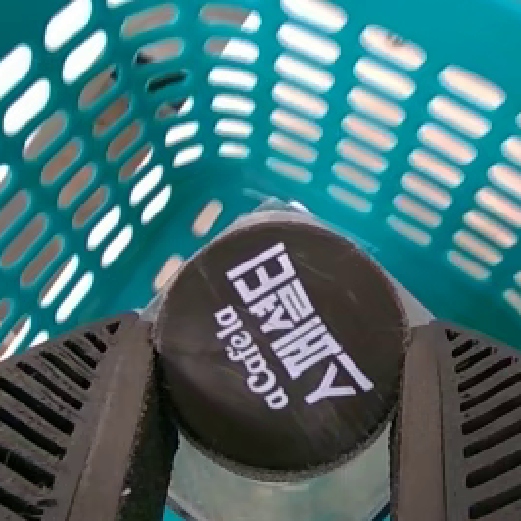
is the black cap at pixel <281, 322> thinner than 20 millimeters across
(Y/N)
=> N.
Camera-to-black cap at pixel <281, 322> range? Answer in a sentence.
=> Seen from the camera, the black cap at pixel <281, 322> lies at a depth of 117 millimeters.
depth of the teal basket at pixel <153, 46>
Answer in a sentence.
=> Seen from the camera, the teal basket at pixel <153, 46> lies at a depth of 312 millimeters.
